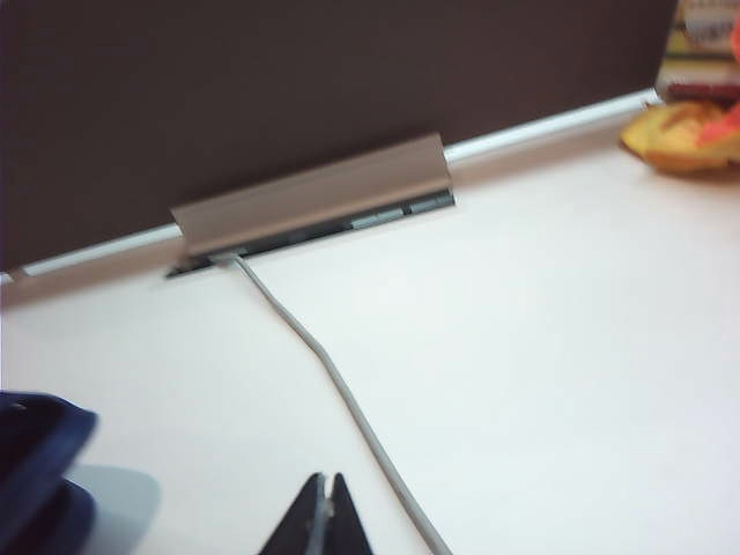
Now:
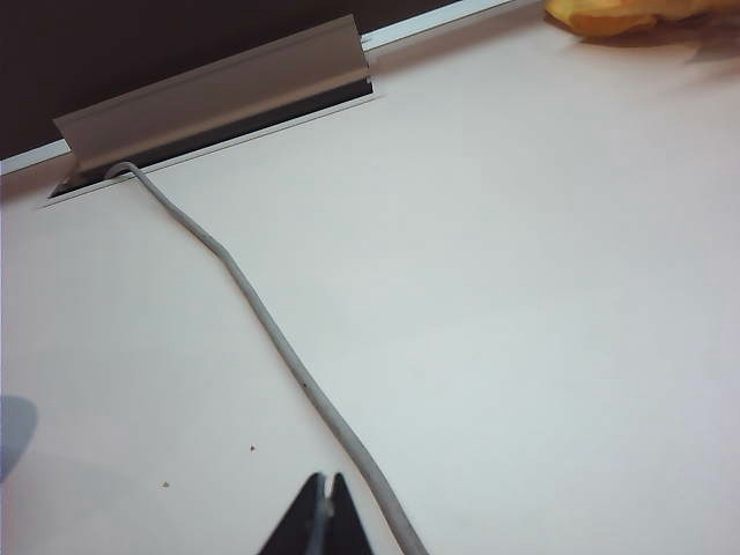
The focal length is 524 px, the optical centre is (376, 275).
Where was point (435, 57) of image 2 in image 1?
[513, 174]
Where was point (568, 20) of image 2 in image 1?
[642, 152]
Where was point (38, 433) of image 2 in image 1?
[160, 508]
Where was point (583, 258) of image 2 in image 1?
[661, 396]
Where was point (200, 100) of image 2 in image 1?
[299, 199]
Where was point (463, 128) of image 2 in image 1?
[542, 250]
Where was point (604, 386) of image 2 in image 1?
[682, 528]
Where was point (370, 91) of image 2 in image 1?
[453, 203]
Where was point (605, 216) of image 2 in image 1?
[682, 356]
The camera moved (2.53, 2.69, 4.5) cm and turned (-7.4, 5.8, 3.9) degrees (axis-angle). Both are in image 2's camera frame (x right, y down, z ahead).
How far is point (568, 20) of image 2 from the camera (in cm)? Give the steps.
Match in image 1: (642, 152)
Lens distortion: small
Without the rotation = (642, 152) rotated by (7.4, -5.8, -3.9) degrees = (577, 69)
Disparity in y = 69 - 20 = 49 px
Pixels from centre = 69 - 275 = -206 px
Depth = (focal length * move down - pixels from centre * move ahead) / disparity = (524 * 2.69 - (-206) * 4.5) / 49 = (1409.56 - (-927)) / 49 = 2336.56 / 49 = 47.7 cm
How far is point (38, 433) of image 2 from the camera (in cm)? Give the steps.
Match in image 1: (160, 508)
Lens distortion: small
Without the rotation = (160, 508) rotated by (7.4, -5.8, -3.9) degrees = (122, 455)
Disparity in x = 122 - 38 = 84 px
Pixels from centre = 122 - 376 = -254 px
Depth = (focal length * move right - pixels from centre * move ahead) / disparity = (524 * 2.53 - (-254) * 4.5) / 84 = (1325.72 - (-1143)) / 84 = 2468.72 / 84 = 29.4 cm
